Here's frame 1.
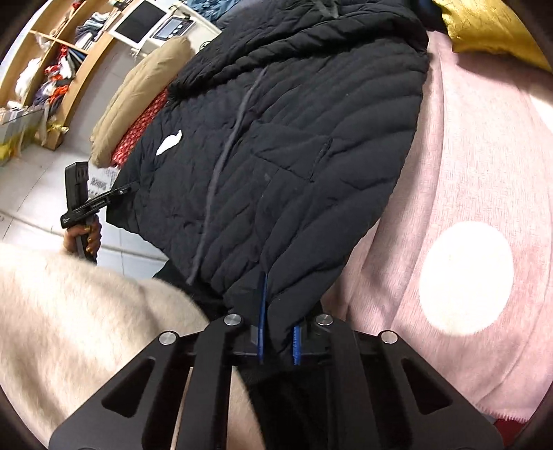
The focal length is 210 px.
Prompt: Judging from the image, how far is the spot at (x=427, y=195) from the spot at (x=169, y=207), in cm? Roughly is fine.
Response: 29 centimeters.

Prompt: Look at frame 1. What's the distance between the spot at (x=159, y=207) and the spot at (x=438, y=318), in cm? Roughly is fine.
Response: 34 centimeters.

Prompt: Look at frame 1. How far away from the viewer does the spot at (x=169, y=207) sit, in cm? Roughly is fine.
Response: 27 centimeters.

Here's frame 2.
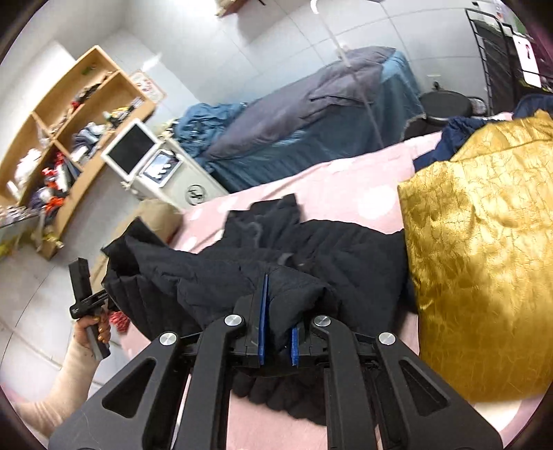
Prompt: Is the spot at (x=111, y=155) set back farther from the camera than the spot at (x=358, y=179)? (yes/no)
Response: Yes.

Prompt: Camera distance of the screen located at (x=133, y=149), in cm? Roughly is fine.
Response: 119 centimeters.

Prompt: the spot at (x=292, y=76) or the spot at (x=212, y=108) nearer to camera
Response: The spot at (x=292, y=76).

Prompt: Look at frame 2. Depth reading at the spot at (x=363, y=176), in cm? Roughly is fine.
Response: 39 centimeters.

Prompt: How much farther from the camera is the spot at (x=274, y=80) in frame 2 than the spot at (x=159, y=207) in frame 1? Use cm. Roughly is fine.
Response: 125 centimeters.

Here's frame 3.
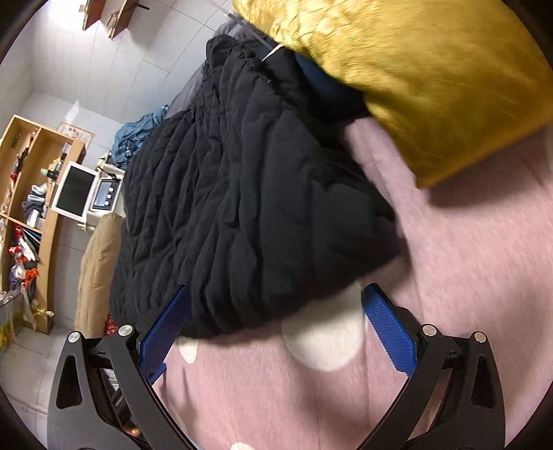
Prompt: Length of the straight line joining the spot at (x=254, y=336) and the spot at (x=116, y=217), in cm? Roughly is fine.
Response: 78 centimeters.

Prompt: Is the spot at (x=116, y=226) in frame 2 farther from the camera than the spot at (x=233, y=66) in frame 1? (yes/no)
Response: Yes.

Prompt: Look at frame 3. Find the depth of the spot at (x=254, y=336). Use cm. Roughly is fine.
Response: 15 centimeters.

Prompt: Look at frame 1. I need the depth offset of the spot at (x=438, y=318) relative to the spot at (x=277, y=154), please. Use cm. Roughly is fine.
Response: -8 centimeters.

